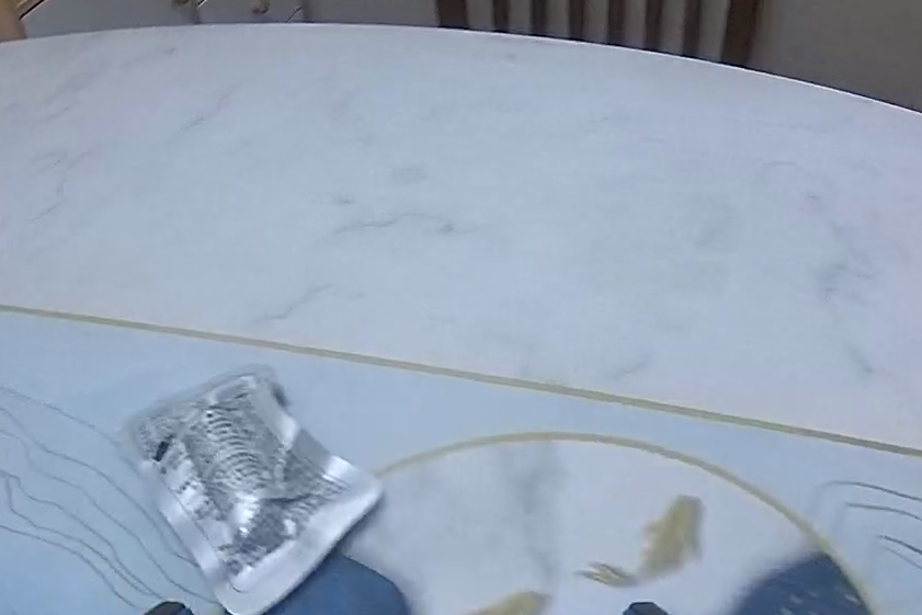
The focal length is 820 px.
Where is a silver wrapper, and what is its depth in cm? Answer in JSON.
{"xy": [249, 490], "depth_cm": 28.4}
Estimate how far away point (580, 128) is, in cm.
43.4
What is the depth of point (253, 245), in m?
0.394
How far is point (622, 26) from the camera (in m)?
1.015
